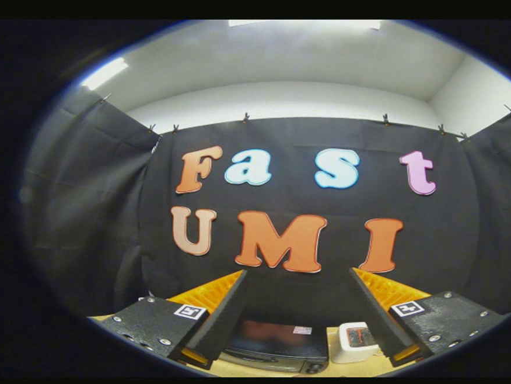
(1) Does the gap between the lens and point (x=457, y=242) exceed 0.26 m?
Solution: Yes
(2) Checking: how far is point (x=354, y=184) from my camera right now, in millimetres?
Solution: It's 786 mm away.
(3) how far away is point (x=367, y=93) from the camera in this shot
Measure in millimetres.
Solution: It's 1663 mm away.
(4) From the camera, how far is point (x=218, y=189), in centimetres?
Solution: The camera is 98.9 cm from point (x=218, y=189).
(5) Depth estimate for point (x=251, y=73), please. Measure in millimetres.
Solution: The depth is 1922 mm.
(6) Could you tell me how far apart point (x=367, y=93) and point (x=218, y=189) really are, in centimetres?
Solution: Estimated: 204.3 cm.
